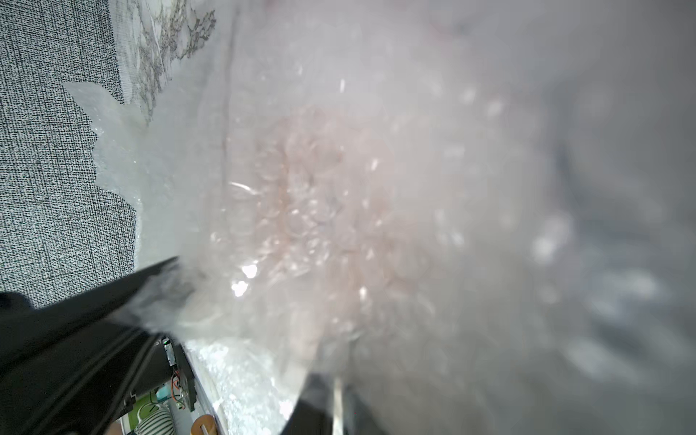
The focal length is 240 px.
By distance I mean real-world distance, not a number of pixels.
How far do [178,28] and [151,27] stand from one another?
101 mm

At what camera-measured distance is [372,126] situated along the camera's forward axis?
7.3cm

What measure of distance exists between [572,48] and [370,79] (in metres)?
0.04

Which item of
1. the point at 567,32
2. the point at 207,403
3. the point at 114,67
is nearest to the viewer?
the point at 567,32

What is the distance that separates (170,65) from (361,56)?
0.783ft

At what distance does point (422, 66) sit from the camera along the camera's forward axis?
63mm

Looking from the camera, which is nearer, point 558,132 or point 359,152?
point 558,132

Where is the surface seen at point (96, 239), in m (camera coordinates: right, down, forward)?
(-0.587, 0.063, 0.589)

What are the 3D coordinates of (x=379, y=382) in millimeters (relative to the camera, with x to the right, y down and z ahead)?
(14, 57, 86)

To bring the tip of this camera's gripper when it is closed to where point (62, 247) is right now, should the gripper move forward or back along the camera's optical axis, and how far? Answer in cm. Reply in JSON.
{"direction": "forward", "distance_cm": 45.8}

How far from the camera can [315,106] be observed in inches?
3.39

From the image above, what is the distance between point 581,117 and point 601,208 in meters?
0.02

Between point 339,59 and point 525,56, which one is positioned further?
point 339,59

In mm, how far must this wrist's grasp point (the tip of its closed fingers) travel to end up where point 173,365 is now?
445

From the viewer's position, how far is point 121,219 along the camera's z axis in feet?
2.01

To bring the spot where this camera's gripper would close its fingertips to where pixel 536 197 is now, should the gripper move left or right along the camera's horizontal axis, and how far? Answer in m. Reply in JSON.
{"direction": "right", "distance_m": 0.043}

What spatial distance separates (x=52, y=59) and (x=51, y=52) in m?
0.01

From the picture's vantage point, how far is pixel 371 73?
71mm

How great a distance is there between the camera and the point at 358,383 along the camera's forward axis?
0.230 ft

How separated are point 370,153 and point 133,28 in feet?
1.47

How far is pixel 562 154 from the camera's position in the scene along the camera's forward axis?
50mm

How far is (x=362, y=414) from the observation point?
0.06 meters

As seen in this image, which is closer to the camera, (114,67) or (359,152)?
(359,152)

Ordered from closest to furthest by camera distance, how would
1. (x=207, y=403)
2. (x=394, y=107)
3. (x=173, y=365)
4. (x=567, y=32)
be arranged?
(x=567, y=32), (x=394, y=107), (x=207, y=403), (x=173, y=365)

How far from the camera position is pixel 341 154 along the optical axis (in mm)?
81

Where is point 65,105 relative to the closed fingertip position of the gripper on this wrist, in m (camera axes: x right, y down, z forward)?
(-0.588, -0.261, 0.424)

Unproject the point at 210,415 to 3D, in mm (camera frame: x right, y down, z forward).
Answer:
(-165, 244, 311)
